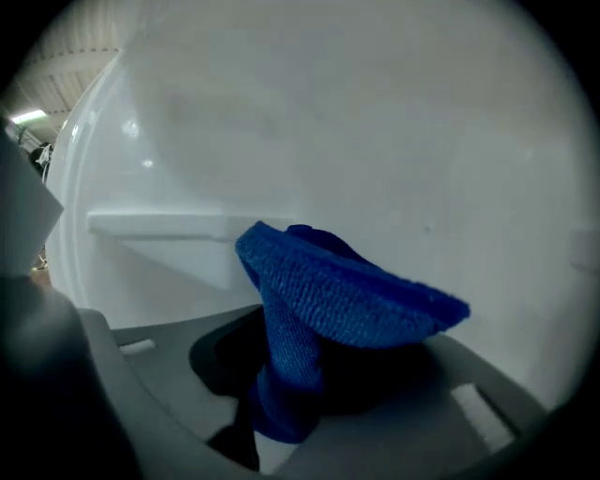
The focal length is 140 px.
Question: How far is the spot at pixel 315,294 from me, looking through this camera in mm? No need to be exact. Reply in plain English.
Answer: Measured from the camera, the spot at pixel 315,294 is 65 mm away.

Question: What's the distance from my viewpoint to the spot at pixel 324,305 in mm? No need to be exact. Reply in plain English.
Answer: From the lens, the spot at pixel 324,305 is about 64 mm away.

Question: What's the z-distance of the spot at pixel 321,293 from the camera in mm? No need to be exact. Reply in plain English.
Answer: From the look of it, the spot at pixel 321,293 is 65 mm from the camera.

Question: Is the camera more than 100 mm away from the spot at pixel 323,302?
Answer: Nope.

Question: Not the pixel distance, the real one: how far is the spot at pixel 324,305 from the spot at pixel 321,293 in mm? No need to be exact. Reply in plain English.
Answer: Measured point to point, the spot at pixel 324,305 and the spot at pixel 321,293 are 6 mm apart.

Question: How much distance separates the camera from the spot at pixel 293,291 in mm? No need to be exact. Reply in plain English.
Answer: The photo places the spot at pixel 293,291 at a depth of 69 mm.

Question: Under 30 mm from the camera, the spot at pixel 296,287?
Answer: Nope.

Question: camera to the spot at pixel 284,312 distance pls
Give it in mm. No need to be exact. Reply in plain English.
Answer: Along the camera's viewing axis, the spot at pixel 284,312 is 72 mm out.

